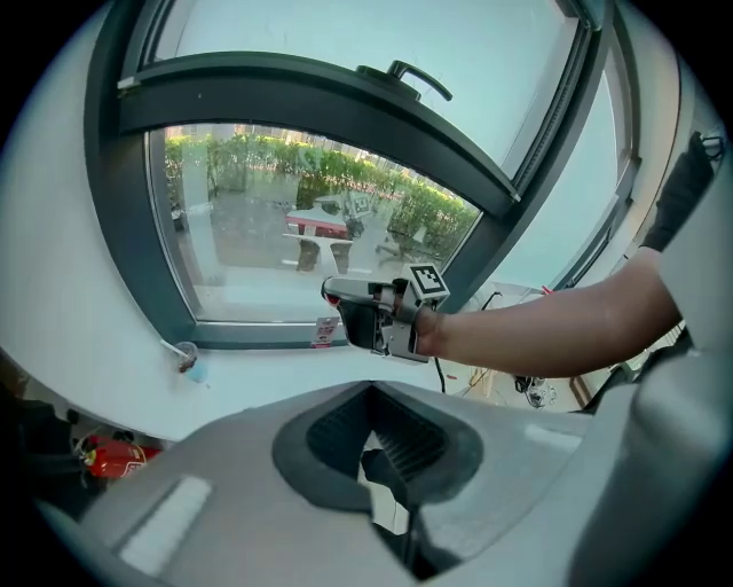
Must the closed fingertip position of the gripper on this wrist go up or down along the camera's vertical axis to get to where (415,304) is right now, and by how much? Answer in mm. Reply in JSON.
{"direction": "up", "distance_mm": 40}

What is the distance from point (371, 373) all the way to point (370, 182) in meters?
0.625

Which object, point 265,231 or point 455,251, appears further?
point 455,251

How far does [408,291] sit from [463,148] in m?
0.304

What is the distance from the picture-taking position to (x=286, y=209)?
1.198 feet

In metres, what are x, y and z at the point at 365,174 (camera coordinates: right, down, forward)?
(-0.009, -0.282, 0.356)

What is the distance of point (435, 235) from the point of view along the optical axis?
0.540m

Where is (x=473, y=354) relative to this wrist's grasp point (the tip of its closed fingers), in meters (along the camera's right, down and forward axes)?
(0.129, 0.026, 0.092)

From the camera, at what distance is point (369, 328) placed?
276 mm

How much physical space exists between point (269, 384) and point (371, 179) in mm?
659

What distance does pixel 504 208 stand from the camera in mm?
397

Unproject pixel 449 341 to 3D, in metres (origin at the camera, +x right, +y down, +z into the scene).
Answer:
(0.110, 0.064, 0.223)

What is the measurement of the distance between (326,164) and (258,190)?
0.537 ft

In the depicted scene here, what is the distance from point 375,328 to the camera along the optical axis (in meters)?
0.275

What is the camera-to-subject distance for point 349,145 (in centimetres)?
28.6

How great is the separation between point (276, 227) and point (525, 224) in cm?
70.4

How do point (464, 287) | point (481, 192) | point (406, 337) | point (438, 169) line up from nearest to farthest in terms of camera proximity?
point (406, 337) < point (438, 169) < point (481, 192) < point (464, 287)

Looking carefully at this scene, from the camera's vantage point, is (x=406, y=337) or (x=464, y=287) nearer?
(x=406, y=337)

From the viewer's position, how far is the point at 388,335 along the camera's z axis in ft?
0.778

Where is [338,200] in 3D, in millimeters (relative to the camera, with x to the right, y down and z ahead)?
(-76, -232, 386)

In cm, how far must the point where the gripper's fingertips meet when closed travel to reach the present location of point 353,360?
57.3

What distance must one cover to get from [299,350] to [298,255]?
1.140 feet

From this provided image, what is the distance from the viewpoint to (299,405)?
7.2cm

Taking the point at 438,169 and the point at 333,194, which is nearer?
the point at 438,169

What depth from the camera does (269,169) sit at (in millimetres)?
287

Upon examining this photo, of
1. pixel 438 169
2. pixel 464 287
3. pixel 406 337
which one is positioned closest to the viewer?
pixel 406 337

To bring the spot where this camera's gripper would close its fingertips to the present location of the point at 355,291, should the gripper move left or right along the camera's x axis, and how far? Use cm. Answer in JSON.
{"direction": "left", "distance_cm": 2.8}
